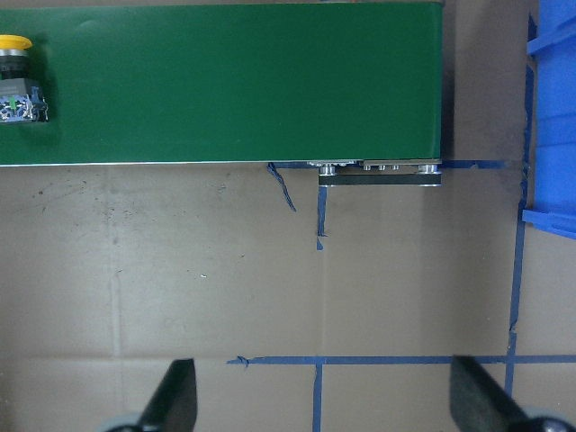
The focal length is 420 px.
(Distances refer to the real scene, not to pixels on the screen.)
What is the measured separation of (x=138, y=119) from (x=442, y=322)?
41.7cm

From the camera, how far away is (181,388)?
127 mm

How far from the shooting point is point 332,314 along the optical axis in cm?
51.0

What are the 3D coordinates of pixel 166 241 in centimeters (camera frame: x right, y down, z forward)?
(-14.7, 3.0, 49.9)

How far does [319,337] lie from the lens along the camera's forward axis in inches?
20.21

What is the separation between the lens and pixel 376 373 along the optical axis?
519 mm

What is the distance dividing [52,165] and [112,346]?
0.764 ft

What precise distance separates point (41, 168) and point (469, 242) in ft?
1.681

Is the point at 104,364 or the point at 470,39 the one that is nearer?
the point at 470,39

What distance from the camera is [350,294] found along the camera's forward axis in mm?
507

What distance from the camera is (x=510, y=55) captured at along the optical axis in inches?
18.78

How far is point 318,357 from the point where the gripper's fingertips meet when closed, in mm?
375

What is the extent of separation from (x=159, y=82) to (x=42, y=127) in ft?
0.414

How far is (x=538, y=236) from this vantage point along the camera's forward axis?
501 mm

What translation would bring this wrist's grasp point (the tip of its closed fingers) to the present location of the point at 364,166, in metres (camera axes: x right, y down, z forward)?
(0.064, -0.108, 0.265)

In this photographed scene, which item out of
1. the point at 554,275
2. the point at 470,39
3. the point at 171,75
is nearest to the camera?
the point at 171,75

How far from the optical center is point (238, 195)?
0.493 m

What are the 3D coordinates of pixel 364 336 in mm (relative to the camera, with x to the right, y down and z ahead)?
(92, 147, 513)

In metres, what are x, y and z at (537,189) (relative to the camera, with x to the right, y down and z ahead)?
(0.285, -0.031, 0.481)

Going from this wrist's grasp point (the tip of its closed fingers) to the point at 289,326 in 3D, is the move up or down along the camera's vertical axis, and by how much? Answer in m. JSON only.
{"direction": "down", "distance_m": 0.077}

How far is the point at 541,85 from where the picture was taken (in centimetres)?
46.9

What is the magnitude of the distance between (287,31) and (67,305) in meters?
0.406

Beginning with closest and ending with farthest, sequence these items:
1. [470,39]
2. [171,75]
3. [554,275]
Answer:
[171,75] → [470,39] → [554,275]

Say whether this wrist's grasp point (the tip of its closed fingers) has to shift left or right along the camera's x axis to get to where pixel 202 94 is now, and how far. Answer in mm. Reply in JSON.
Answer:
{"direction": "left", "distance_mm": 97}

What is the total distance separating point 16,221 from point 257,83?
0.334 metres
